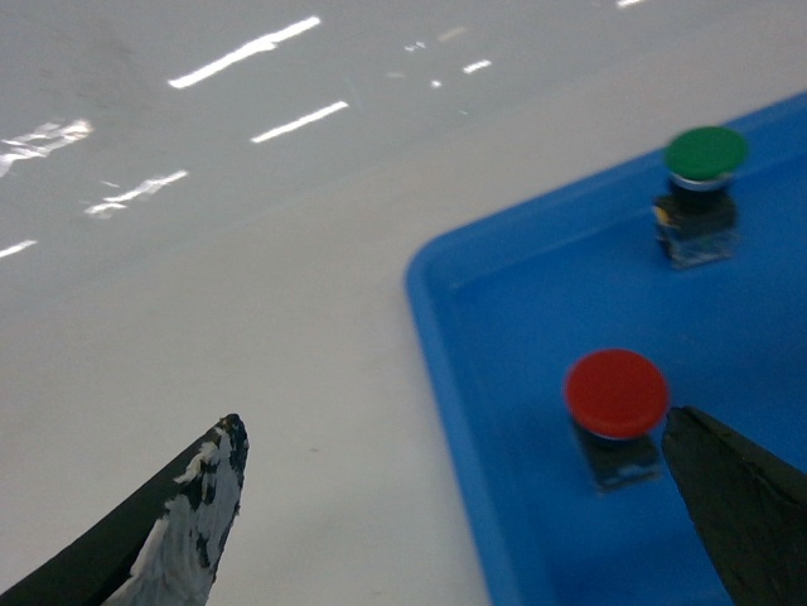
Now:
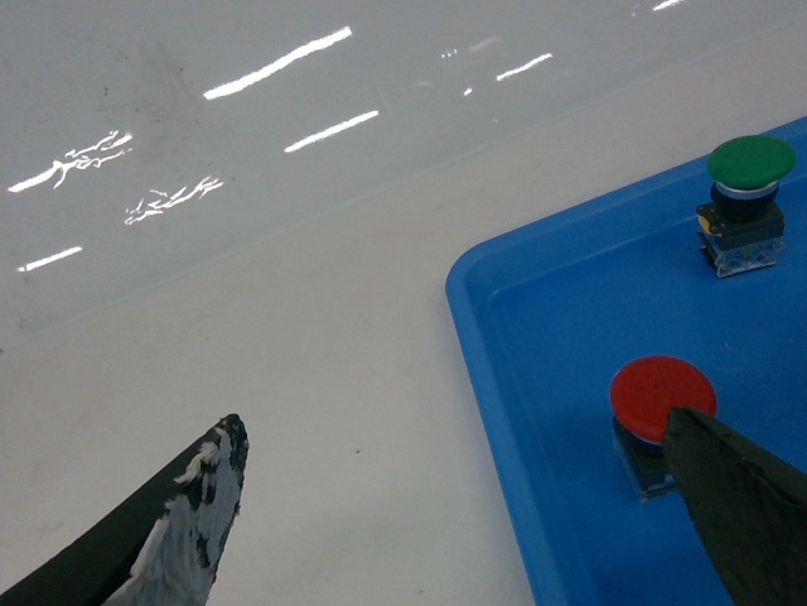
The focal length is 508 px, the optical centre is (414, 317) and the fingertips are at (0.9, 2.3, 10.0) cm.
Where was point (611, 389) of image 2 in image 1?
[566, 383]
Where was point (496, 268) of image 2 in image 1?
[456, 260]
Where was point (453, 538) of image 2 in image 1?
[409, 537]
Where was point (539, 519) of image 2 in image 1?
[494, 517]
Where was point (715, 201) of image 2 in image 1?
[671, 192]
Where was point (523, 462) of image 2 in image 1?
[480, 459]
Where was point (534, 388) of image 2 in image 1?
[492, 382]
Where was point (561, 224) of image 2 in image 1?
[522, 215]
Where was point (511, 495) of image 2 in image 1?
[468, 493]
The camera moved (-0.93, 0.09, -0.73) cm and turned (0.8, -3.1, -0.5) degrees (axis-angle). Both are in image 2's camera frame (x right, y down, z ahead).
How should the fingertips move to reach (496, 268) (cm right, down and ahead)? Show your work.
In image 1: (456, 260)
Lens distortion: small
With the camera's turn undone = (456, 260) rotated by (-0.8, 3.1, 0.5) degrees = (484, 267)
Parallax in x = 484 − 496 = -12 px
Pixels from centre = 484 − 414 = 70 px
Depth = (focal length × move right − pixels from centre × move ahead) ÷ parallax = (508 × (-0.93) − 70 × (-0.73)) ÷ (-12) = (-472.44 − (-51.1)) ÷ (-12) = -421.34 ÷ (-12) = 35.1 cm
Right of the camera = (x − centre x) × depth ÷ focal length = (496 − 414) × 35.1 ÷ 508 = 5.7 cm
Down from the camera = (y − centre y) × depth ÷ focal length = (268 − 317) × 35.1 ÷ 508 = -3.4 cm
From the fingertips = (right, down, depth) − fingertips = (5.7, -3.4, 35.1) − (0.9, 2.3, 10.0) = (4.8, -5.7, 25.1) cm
Between the fingers? no
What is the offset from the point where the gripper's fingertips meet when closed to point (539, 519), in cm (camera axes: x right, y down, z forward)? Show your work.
In image 1: (494, 517)
Lens distortion: small
With the camera's turn undone = (494, 517) rotated by (-0.8, 3.1, 0.5) degrees = (521, 528)
Parallax in x = 521 − 539 = -18 px
Pixels from centre = 521 − 414 = 107 px
Depth = (focal length × move right − pixels from centre × move ahead) ÷ parallax = (508 × (-0.93) − 107 × (-0.73)) ÷ (-18) = (-472.44 − (-78.11)) ÷ (-18) = -394.33 ÷ (-18) = 21.9 cm
Right of the camera = (x − centre x) × depth ÷ focal length = (539 − 414) × 21.9 ÷ 508 = 5.4 cm
Down from the camera = (y − centre y) × depth ÷ focal length = (519 − 317) × 21.9 ÷ 508 = 8.7 cm
From the fingertips = (right, down, depth) − fingertips = (5.4, 8.7, 21.9) − (0.9, 2.3, 10.0) = (4.5, 6.4, 11.9) cm
Between the fingers? no
